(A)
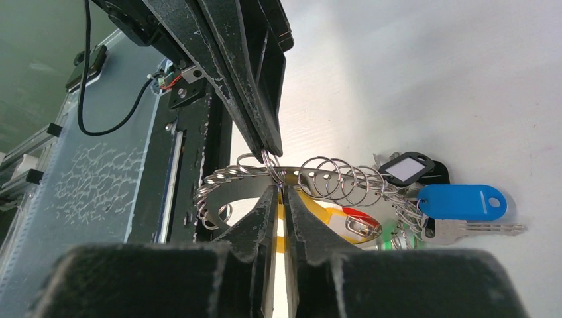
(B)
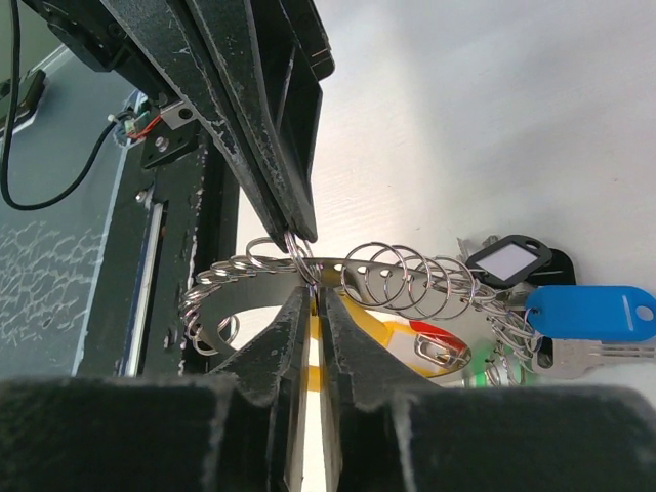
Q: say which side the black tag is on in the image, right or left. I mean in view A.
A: Right
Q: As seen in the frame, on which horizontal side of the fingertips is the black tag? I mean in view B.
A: Right
